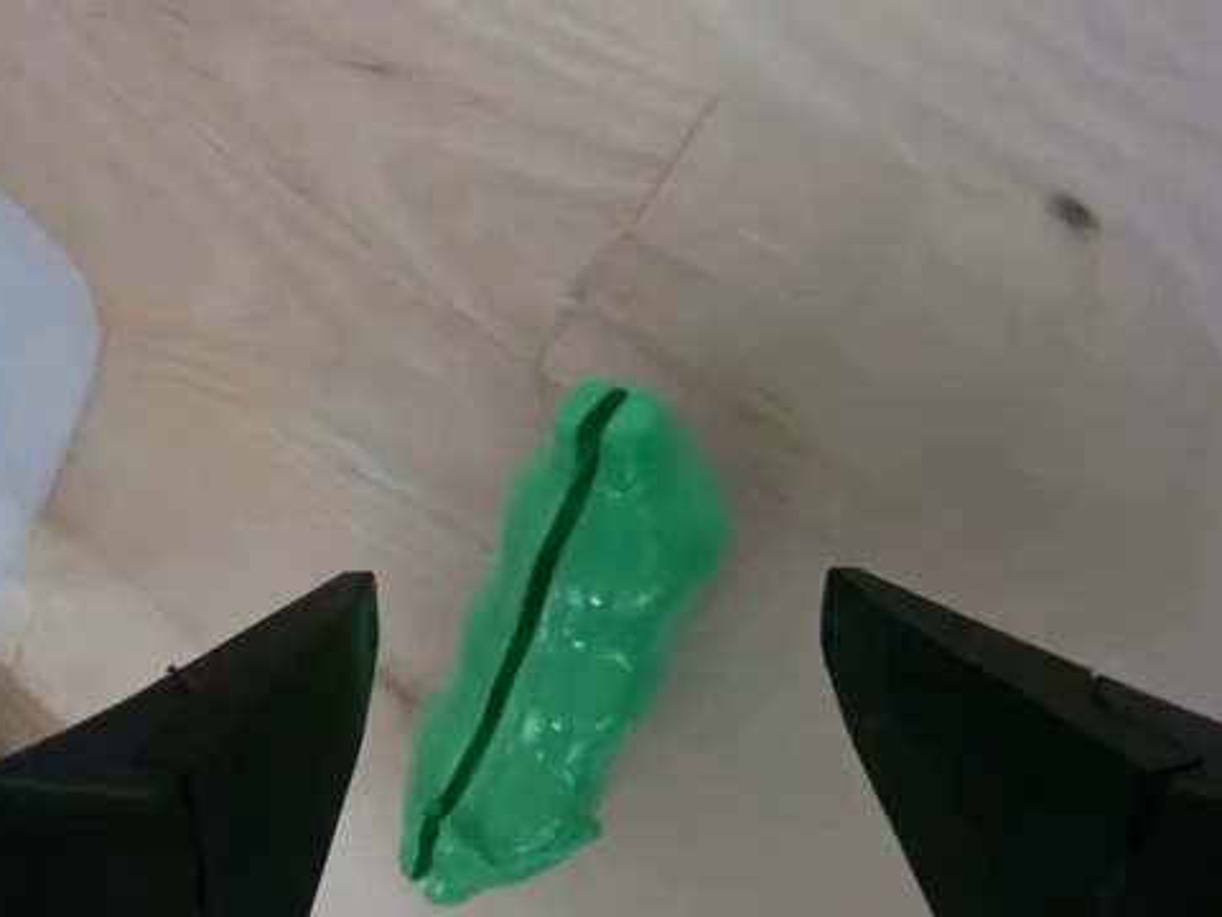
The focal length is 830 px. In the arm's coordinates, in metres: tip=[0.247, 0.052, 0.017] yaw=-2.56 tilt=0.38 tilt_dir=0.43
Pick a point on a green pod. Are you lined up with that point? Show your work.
Green pod: pixel (576, 635)
Going straight down, the gripper lands at: (599, 604)
Offset right in the image ≈ -0.002 m
Offset up in the image ≈ -0.006 m
Image right, in the arm's axes = (cos(yaw), sin(yaw)) = (cos(-2.56), sin(-2.56)) = (-0.836, -0.549)
Image up, in the arm's axes = (-sin(yaw), cos(yaw)) = (0.549, -0.836)
Move = offset right × image right + offset up × image up = -0.002 × (-0.836, -0.549) + (-0.006) × (0.549, -0.836) = (-0.002, 0.006) m
Target = tip + move = (0.247, 0.052) + (-0.002, 0.006) = (0.245, 0.058) m
Distance to move = √((-0.002)² + 0.006²) = 0.006 m
Lined up (within 0.02 m)? 0.006 < 0.02, so yes
